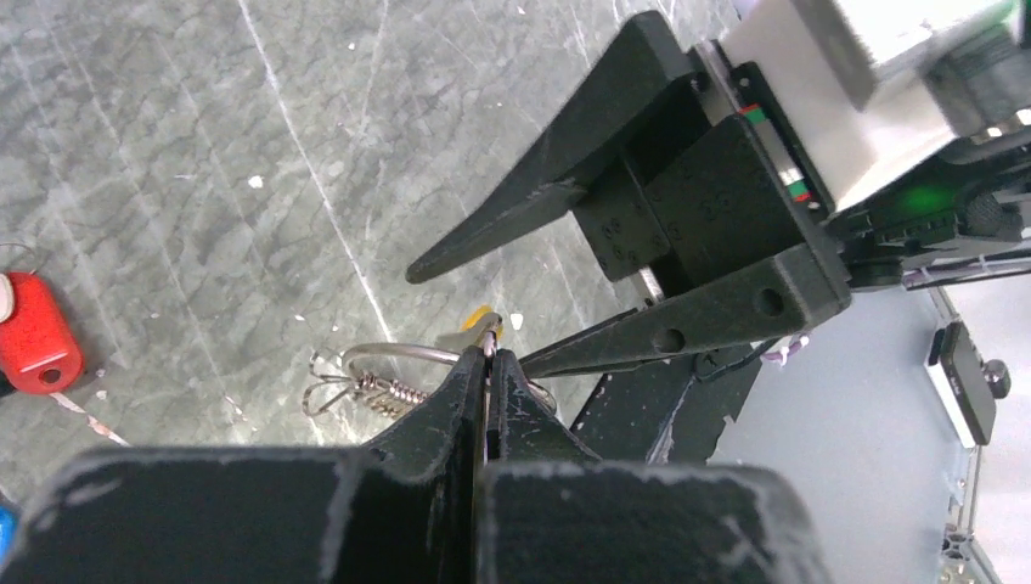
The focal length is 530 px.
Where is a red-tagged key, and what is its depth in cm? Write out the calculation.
Pixel: (40, 353)
Edge pixels: (41, 280), (41, 393)
Span in pixels = 393 − 280 = 113 px
Actual span ≈ 4.3 cm
Distance = focal length × actual span ÷ span in pixels = 530 × 4.3 ÷ 113 = 20.2 cm
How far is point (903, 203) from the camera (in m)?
0.227
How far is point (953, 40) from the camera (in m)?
0.092
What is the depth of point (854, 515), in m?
0.497
